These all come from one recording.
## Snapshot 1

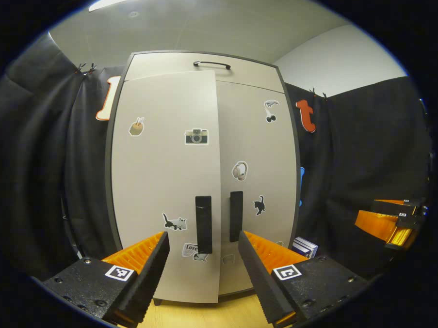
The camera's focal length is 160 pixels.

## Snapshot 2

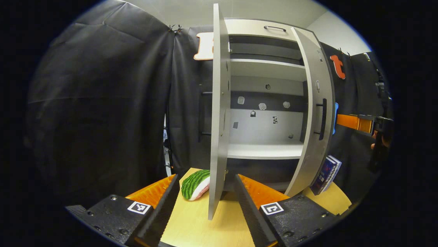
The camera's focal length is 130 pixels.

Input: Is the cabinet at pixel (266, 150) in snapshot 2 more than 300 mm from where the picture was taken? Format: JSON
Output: {"answer": true}
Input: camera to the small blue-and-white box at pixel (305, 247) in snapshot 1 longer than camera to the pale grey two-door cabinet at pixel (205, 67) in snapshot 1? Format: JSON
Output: {"answer": true}
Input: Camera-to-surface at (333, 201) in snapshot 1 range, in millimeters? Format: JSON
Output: {"answer_mm": 809}
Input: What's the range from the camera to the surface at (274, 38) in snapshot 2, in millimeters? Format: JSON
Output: {"answer_mm": 399}
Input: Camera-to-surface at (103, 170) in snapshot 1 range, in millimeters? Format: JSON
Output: {"answer_mm": 560}
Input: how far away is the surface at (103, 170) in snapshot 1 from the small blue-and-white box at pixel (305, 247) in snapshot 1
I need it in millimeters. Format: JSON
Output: {"answer_mm": 947}
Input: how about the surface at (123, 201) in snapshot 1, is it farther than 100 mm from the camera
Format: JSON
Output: {"answer": true}
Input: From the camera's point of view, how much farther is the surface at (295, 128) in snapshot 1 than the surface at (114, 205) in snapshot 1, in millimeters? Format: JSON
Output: {"answer_mm": 180}
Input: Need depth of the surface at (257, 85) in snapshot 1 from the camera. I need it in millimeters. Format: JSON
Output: {"answer_mm": 415}
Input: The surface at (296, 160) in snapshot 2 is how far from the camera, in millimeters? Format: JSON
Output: {"answer_mm": 628}
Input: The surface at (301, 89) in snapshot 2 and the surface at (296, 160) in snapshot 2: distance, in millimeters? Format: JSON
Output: {"answer_mm": 504}
